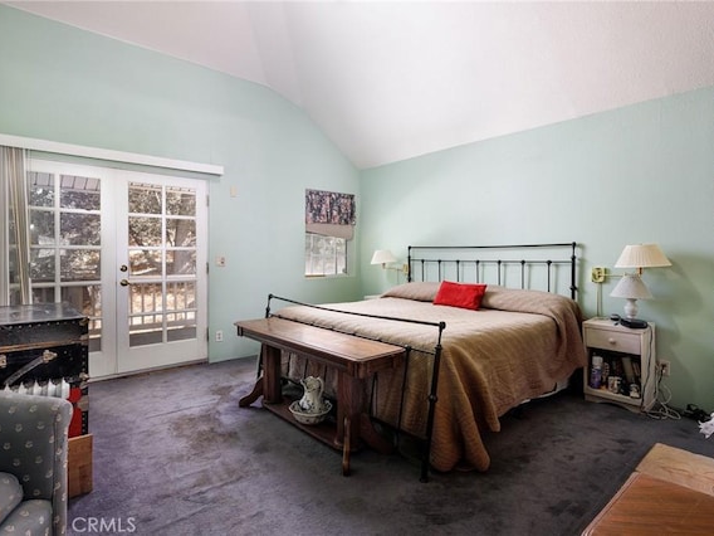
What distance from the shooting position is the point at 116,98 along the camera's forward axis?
11.2 ft

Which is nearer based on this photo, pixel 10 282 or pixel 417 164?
pixel 10 282

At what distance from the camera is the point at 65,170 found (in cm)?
321

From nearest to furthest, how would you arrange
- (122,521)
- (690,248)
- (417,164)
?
1. (122,521)
2. (690,248)
3. (417,164)

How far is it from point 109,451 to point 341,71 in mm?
3773

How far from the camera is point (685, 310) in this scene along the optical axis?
282 centimetres

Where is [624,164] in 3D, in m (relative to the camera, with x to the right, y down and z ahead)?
(2.09, -0.81, 3.10)

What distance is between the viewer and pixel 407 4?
3107mm

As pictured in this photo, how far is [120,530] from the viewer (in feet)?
5.20

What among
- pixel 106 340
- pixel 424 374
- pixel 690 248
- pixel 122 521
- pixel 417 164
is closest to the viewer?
pixel 122 521

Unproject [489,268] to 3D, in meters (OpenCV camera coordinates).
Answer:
(1.33, 0.01, 3.96)

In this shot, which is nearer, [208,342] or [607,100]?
[607,100]

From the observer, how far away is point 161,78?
12.0 ft

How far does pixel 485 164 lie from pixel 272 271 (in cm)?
256

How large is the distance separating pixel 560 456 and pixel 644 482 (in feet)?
5.86

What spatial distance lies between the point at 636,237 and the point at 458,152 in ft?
6.08

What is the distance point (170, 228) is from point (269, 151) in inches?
54.6

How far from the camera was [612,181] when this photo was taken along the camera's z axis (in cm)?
315

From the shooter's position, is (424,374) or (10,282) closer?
(424,374)

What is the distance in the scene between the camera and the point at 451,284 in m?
3.70

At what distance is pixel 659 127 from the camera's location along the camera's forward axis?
9.60 feet

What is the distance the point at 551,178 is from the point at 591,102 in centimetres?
64

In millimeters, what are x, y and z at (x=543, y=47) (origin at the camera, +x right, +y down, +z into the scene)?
(1396, -1651, 2955)
